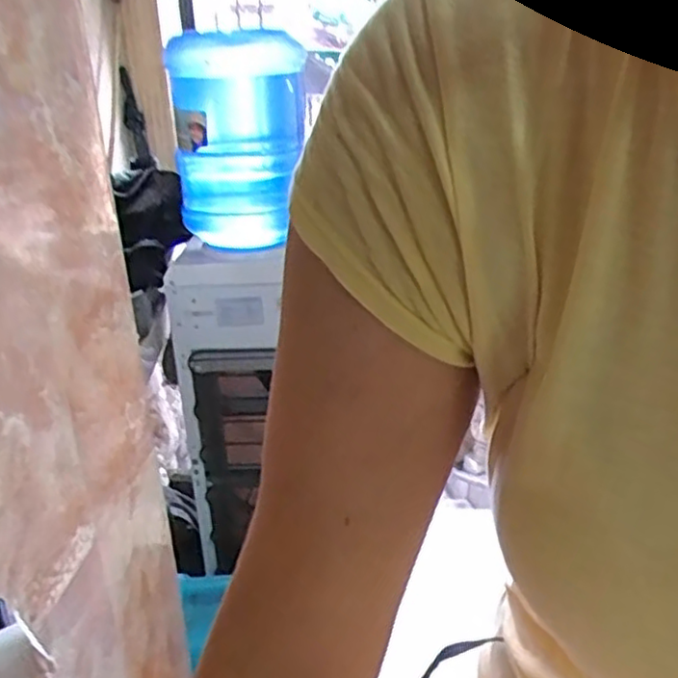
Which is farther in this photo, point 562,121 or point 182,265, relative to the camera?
point 182,265

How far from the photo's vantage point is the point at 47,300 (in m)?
0.69

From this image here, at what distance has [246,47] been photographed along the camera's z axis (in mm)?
1150

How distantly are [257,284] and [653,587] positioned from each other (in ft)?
3.74

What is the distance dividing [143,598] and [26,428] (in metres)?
0.40

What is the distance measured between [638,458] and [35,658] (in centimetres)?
47.1

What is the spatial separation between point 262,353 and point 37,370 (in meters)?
0.68

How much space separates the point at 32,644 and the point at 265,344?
0.85 m

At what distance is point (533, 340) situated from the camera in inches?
9.65

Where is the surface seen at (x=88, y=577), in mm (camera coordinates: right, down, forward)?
(-286, 272, 776)

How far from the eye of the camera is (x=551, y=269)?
0.733 ft

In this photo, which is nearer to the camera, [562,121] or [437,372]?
[562,121]

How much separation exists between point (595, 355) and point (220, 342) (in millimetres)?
1149

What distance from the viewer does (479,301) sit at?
238mm

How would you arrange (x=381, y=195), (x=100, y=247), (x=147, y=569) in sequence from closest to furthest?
(x=381, y=195)
(x=100, y=247)
(x=147, y=569)

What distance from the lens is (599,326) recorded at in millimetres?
217

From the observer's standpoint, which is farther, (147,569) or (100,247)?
(147,569)

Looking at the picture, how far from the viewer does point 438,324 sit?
0.25 metres

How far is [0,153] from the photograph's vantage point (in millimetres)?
611

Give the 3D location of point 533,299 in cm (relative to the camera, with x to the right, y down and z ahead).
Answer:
(6.7, -1.4, 23.3)

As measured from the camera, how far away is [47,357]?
27.09 inches

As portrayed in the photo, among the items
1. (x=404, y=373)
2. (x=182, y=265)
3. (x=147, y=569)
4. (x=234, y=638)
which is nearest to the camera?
(x=404, y=373)

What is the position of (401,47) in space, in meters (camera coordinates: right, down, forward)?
(0.020, -0.096, 0.224)
